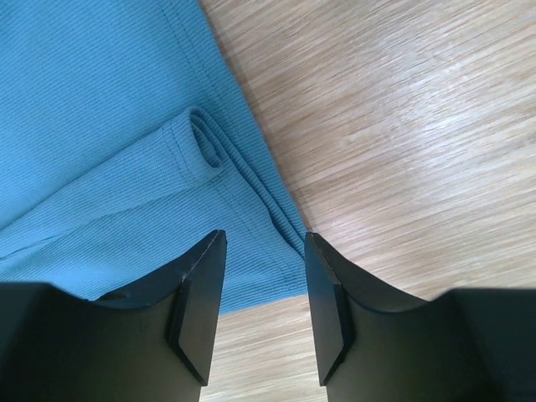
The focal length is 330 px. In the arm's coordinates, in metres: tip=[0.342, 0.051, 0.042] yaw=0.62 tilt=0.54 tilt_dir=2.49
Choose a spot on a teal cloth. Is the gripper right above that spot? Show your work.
Teal cloth: pixel (135, 151)
Going straight down, the gripper lands at: (272, 217)
Offset right in the image ≈ -0.069 m
Offset up in the image ≈ 0.034 m
Image right, in the arm's axes = (cos(yaw), sin(yaw)) = (cos(0.62), sin(0.62)) = (0.814, 0.581)
Image up, in the arm's axes = (-sin(yaw), cos(yaw)) = (-0.581, 0.814)
Move = offset right * image right + offset up * image up = -0.069 * (0.814, 0.581) + 0.034 * (-0.581, 0.814) = (-0.076, -0.012) m
Target = tip + move = (0.342, 0.051) + (-0.076, -0.012) = (0.266, 0.039) m
Distance to move = sqrt((-0.076)^2 + (-0.012)^2) = 0.077 m
Lined up (within 0.02 m)? 0.077 >= 0.02, so no
